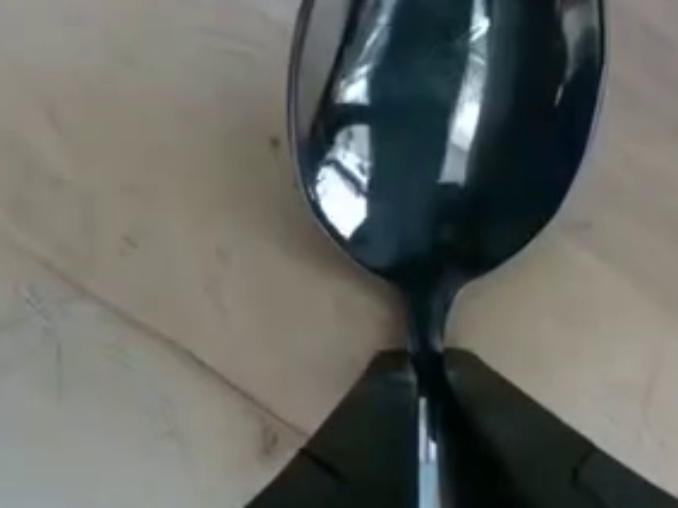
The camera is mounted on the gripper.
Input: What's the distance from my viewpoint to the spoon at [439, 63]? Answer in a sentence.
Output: The spoon at [439, 63] lies at roughly 8.9 cm from the camera.
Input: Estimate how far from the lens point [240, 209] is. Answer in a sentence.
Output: Point [240, 209] lies at roughly 10.3 cm from the camera.
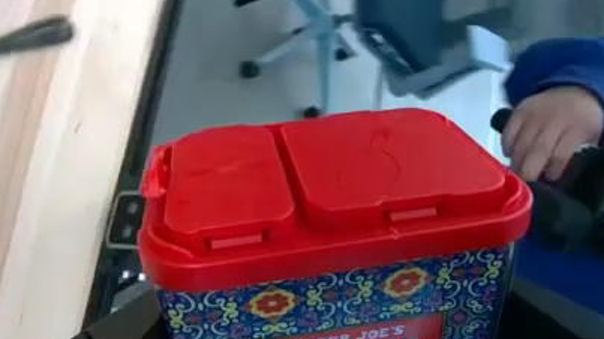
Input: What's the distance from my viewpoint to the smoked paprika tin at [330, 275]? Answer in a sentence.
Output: The smoked paprika tin at [330, 275] lies at roughly 7.3 cm from the camera.
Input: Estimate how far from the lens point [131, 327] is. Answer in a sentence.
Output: Point [131, 327] lies at roughly 7.4 cm from the camera.
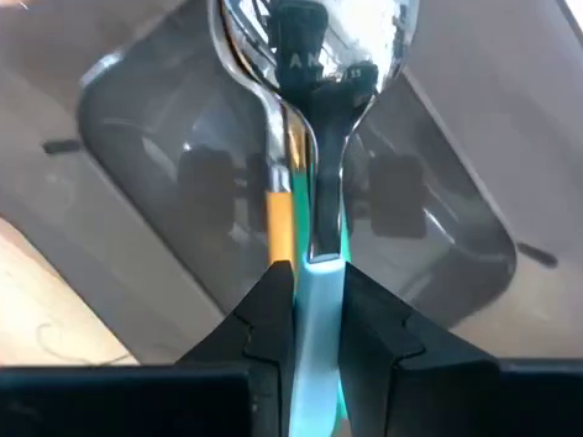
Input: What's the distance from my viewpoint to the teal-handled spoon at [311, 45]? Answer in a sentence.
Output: The teal-handled spoon at [311, 45] lies at roughly 8.1 cm from the camera.
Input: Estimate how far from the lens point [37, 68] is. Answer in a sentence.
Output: Point [37, 68] lies at roughly 15.9 cm from the camera.
